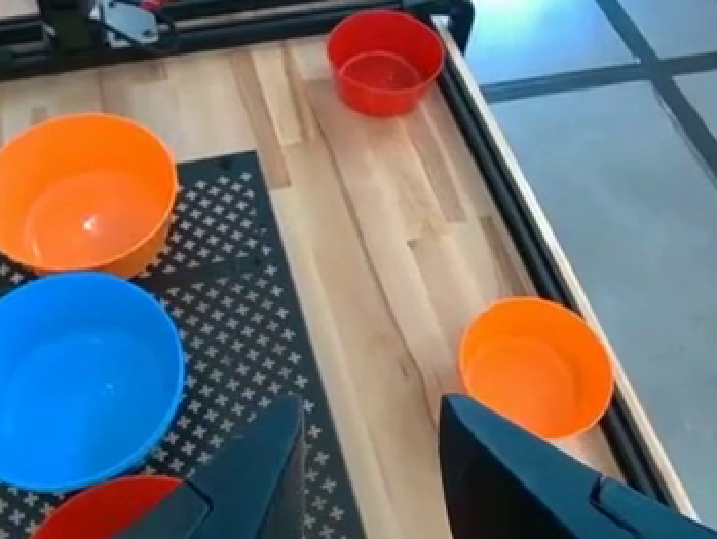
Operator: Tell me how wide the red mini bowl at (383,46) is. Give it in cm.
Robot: About 11.7 cm
